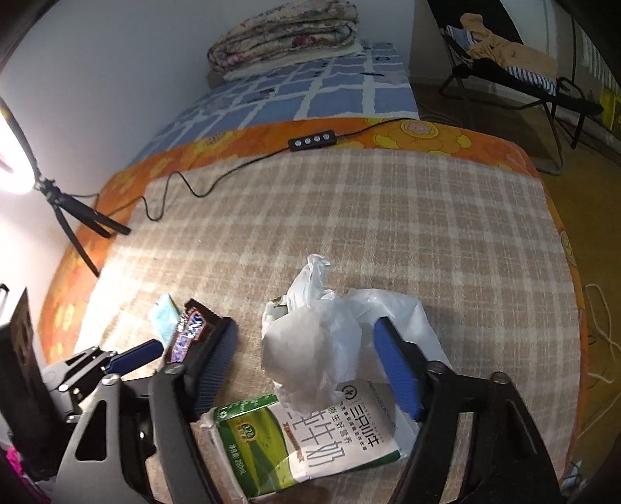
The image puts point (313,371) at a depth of 4.0 inches.
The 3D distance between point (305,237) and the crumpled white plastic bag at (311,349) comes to 5.4 inches.
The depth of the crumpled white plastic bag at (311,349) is 4.1 inches.
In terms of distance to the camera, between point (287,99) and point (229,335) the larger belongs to point (287,99).
